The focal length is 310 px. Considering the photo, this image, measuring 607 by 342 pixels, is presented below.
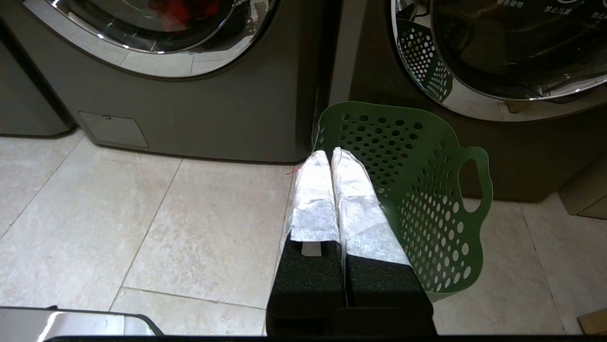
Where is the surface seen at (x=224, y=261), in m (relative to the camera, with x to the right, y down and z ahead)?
(-0.198, 0.222, 0.755)

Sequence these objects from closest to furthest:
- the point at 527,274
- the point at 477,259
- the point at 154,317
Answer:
the point at 477,259 → the point at 154,317 → the point at 527,274

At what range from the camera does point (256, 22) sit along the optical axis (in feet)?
1.927

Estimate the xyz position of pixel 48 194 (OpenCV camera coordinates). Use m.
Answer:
(-0.710, 0.063, 0.840)

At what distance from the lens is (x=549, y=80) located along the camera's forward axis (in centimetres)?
57.5

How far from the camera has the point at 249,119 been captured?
79.5 centimetres

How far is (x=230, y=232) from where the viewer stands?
31.72 inches

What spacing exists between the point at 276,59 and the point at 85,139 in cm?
72.1

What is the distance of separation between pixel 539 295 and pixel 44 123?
4.688 feet

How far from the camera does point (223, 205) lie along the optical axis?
854mm

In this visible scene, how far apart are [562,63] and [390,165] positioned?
0.383m

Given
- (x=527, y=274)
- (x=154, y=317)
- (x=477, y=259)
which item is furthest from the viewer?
(x=527, y=274)

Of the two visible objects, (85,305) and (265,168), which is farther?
(265,168)

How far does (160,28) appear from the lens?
62.8 cm

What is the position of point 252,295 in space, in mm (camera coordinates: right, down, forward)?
(-121, 287, 709)

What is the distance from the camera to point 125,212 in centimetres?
82.0

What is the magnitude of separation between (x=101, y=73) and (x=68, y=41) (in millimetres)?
86

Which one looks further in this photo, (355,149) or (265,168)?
(265,168)

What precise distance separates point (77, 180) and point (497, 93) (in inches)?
42.65

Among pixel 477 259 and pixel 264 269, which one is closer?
pixel 477 259

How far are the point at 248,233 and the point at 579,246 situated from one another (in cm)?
89.9

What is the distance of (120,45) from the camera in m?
0.637

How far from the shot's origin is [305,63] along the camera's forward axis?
669mm
